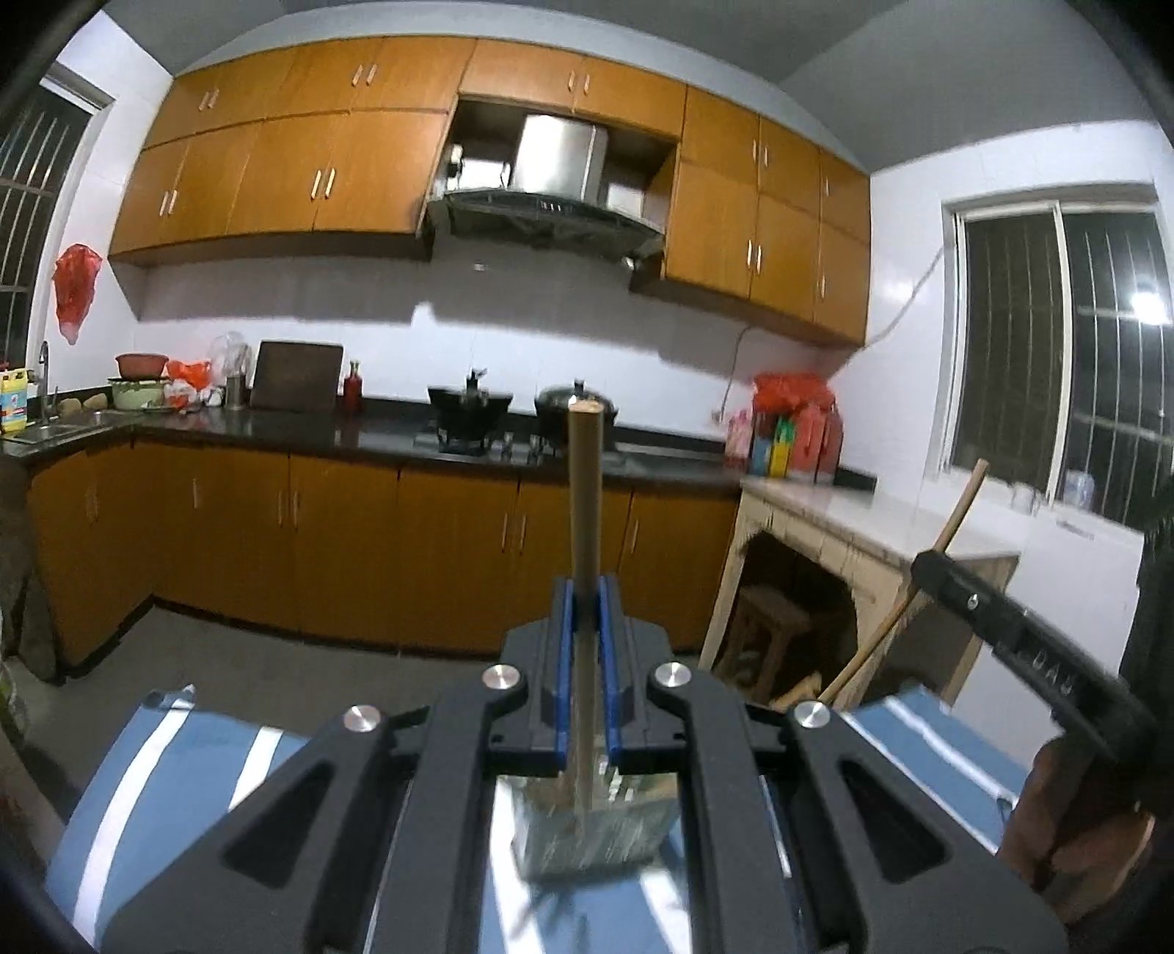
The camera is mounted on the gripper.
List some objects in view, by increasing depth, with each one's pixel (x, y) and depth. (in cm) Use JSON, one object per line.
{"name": "clear plastic container", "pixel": [629, 818], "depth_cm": 26.8}
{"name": "range hood", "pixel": [548, 197], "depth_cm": 130.5}
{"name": "wooden stool", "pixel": [757, 608], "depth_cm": 135.4}
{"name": "gas stove", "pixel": [503, 446], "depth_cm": 154.2}
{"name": "black cutting board", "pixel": [289, 376], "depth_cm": 159.3}
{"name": "red bottle", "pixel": [352, 386], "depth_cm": 166.7}
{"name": "red bottle", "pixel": [810, 422], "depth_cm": 183.9}
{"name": "red bottle", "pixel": [828, 463], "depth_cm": 194.6}
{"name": "red plastic bag", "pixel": [781, 394], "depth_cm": 199.7}
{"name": "yellow bottle", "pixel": [784, 438], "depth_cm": 207.9}

